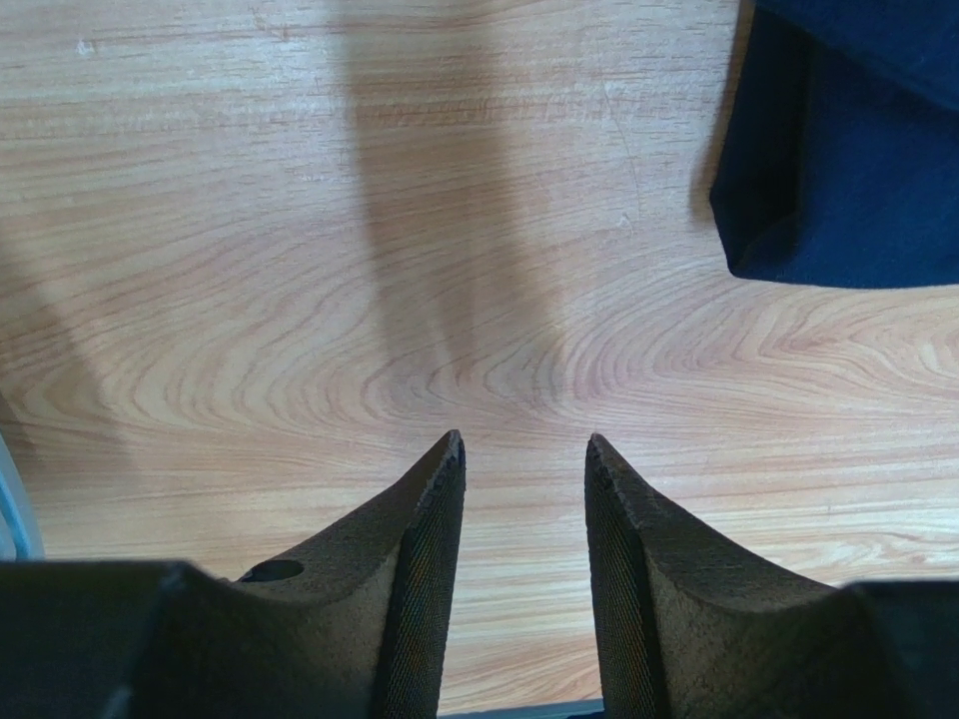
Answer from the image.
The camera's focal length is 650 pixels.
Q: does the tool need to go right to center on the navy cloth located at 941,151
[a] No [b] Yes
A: b
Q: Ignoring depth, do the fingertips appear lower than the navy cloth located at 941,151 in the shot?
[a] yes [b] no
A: a
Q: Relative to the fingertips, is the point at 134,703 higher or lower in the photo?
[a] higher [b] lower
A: b
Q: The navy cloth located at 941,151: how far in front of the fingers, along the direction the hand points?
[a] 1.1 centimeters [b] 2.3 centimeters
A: b
